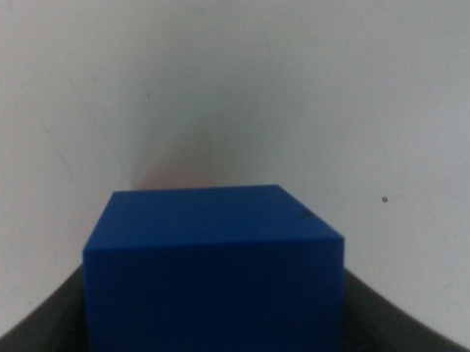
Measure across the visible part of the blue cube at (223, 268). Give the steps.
Physical span ≈ 5.7 cm
Endpoints: (83, 268), (344, 268)
Span in the image = 344 - 83 = 261 px
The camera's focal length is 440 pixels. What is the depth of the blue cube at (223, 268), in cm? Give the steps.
Distance from the camera = focal length · physical span / span in the image = 440 · 5.7 / 261 = 9.6 cm
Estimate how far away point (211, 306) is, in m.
0.093
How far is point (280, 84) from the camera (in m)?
0.250
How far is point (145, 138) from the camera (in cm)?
24.2
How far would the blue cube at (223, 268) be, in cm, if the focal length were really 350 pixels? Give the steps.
Distance from the camera = focal length · physical span / span in the image = 350 · 5.7 / 261 = 7.6 cm
